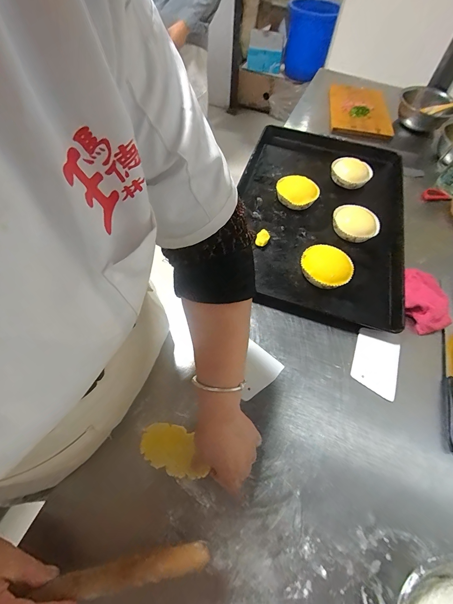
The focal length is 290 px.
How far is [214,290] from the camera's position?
323mm

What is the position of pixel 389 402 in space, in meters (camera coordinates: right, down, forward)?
(0.277, 0.172, 0.497)

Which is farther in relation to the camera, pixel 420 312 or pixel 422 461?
pixel 420 312

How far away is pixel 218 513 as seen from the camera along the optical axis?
1.322 feet

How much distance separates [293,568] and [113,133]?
1.687 ft

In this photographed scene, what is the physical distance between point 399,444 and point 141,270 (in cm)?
48.6

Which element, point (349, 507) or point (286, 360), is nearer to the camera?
point (349, 507)

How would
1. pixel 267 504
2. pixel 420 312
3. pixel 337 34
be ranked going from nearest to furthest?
pixel 267 504, pixel 420 312, pixel 337 34

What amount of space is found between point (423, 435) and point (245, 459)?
30.3 cm

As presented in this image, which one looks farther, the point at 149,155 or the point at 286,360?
the point at 286,360

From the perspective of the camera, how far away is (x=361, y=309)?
23.15 inches

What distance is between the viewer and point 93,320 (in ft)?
0.67

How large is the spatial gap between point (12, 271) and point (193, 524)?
0.40 meters

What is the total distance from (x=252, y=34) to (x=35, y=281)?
9.287 ft

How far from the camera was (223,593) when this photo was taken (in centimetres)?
36.3

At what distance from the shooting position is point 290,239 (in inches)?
26.92

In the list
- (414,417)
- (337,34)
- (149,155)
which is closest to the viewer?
(149,155)

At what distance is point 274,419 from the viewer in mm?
476

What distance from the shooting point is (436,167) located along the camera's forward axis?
2.820 ft

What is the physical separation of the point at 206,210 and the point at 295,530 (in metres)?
0.43

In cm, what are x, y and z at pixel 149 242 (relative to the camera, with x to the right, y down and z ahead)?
(-5.9, -4.5, 22.2)

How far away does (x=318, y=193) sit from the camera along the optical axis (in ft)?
2.36

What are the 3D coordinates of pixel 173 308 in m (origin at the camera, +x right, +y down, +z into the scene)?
(-0.112, 0.013, 0.612)
